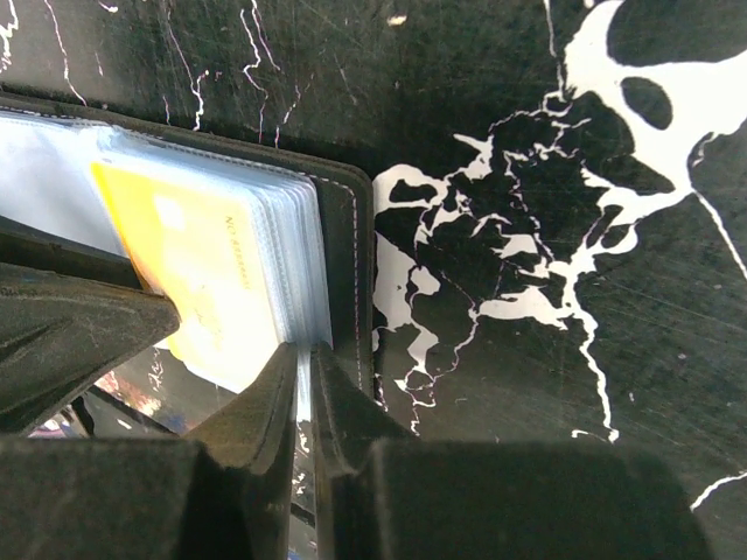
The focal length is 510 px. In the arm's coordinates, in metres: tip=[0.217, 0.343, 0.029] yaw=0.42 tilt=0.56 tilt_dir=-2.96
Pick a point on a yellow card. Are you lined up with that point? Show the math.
Yellow card: pixel (186, 228)
Going straight down, the gripper lands at: (306, 315)
Error right in the image ≈ -0.027 m
Error up in the image ≈ 0.035 m
Image right, in the arm's axes = (cos(yaw), sin(yaw)) = (cos(0.42), sin(0.42)) = (0.913, 0.408)
Image up, in the arm's axes = (-sin(yaw), cos(yaw)) = (-0.408, 0.913)
Move = error right × image right + error up × image up = -0.027 × (0.913, 0.408) + 0.035 × (-0.408, 0.913) = (-0.039, 0.021) m
New position = tip + move = (0.217, 0.343) + (-0.039, 0.021) = (0.178, 0.364) m
Length of the move = √((-0.039)² + 0.021²) = 0.044 m
Lined up (within 0.02 m)? 0.044 ≥ 0.02, so no
